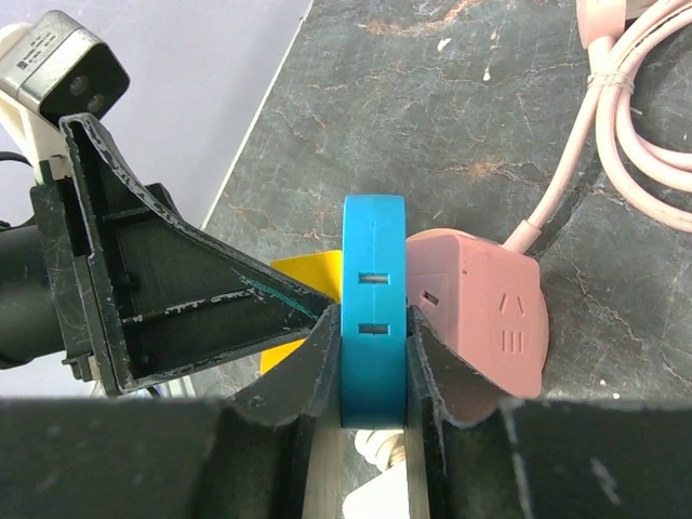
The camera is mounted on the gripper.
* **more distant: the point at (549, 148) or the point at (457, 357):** The point at (549, 148).
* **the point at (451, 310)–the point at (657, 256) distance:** 0.096 metres.
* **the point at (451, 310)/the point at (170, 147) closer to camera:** The point at (451, 310).
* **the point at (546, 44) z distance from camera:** 0.240 metres.
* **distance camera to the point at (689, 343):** 0.171 metres.
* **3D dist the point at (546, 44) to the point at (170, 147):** 0.424 metres.
